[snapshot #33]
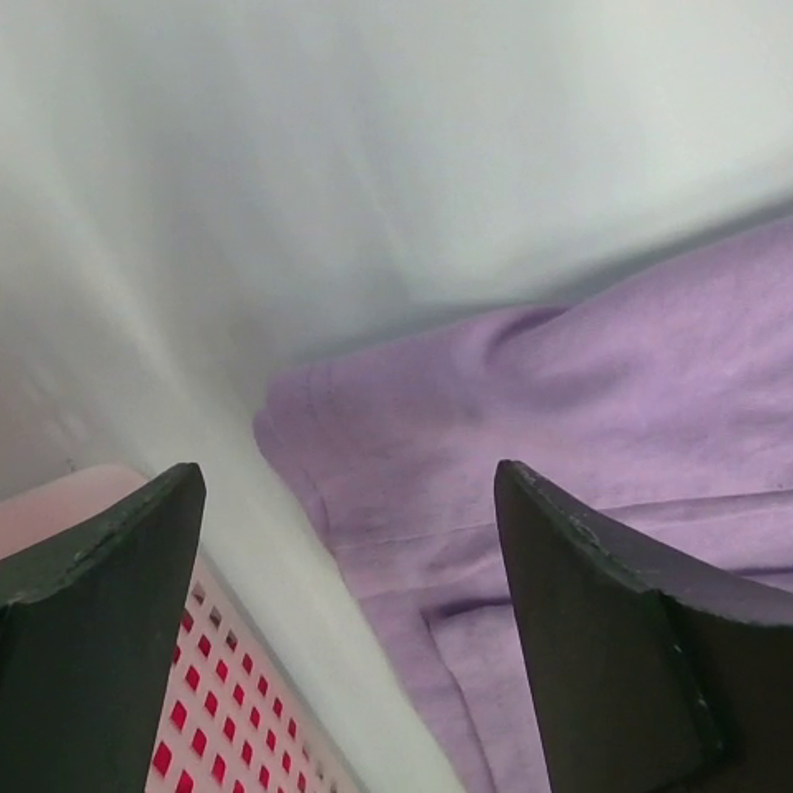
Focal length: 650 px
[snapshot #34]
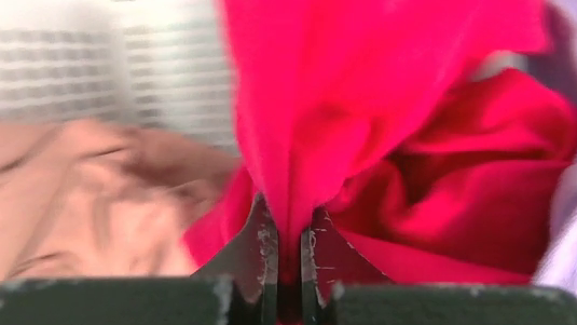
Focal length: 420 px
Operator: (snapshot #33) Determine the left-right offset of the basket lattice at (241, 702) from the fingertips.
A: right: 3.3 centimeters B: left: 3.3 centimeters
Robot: B
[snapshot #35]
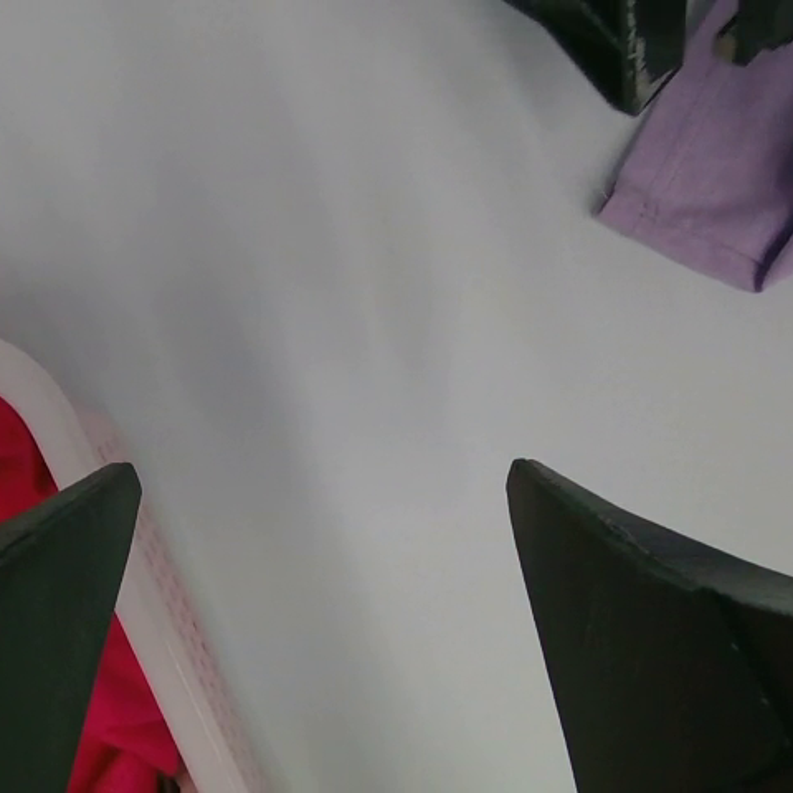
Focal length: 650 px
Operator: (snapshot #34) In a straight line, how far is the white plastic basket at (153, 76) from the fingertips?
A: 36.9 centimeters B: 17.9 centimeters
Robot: B
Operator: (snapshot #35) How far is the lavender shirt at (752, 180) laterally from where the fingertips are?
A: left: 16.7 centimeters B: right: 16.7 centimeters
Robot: B
